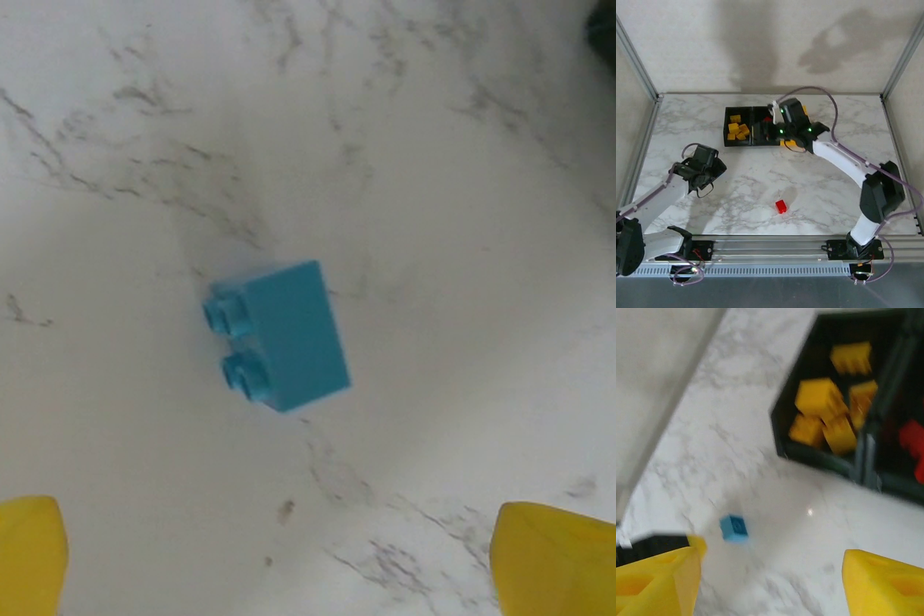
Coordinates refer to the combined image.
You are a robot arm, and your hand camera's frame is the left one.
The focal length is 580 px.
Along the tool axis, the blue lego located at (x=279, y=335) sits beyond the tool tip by 46 mm.
